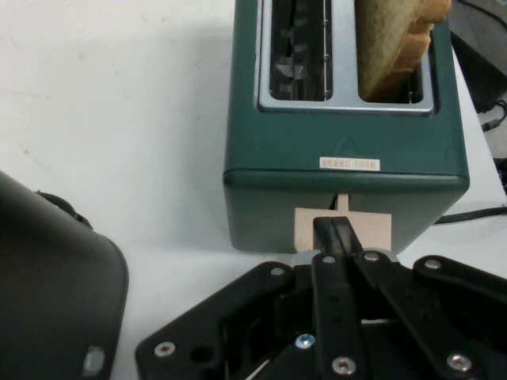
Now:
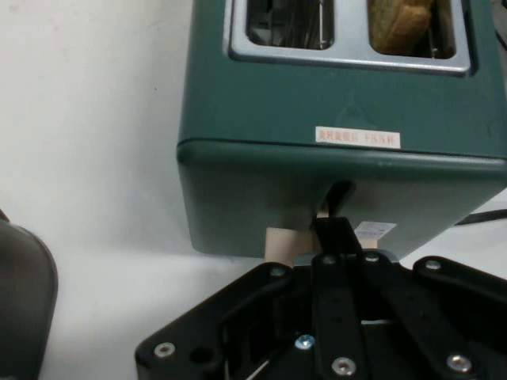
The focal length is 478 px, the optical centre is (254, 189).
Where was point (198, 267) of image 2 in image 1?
[237, 263]
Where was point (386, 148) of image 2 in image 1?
[369, 171]
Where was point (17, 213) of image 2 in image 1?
[94, 222]
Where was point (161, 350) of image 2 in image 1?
on the gripper
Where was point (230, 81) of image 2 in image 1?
[259, 127]
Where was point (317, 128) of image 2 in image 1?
[320, 158]
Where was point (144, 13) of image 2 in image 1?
[187, 54]
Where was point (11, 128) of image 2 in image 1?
[86, 155]
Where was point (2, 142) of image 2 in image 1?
[80, 166]
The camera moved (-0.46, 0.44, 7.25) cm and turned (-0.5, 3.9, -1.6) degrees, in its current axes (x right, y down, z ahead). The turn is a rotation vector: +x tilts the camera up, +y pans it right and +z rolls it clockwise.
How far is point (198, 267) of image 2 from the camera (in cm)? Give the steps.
Same point in image 1: (237, 263)
Lens distortion: small
Corrected for the turn = (237, 263) rotated by (0.5, -3.9, 1.6) degrees = (202, 258)
Parallax in y = 258 − 267 = -9 px, too small to triangulate
Depth by eye ≈ 31.0 cm
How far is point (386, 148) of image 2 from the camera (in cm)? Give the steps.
Same point in image 1: (369, 171)
Lens distortion: small
Corrected for the turn = (369, 171) rotated by (0.5, -3.9, 1.6) degrees = (336, 170)
Parallax in x = 336 − 386 = -50 px
Pixels from centre = 336 − 254 = 82 px
Depth = (focal length × move right − pixels from centre × move ahead) / parallax = (478 × (-0.46) − 82 × 7.25) / (-50) = (-219.88 − 594.5) / (-50) = -814.38 / (-50) = 16.3 cm
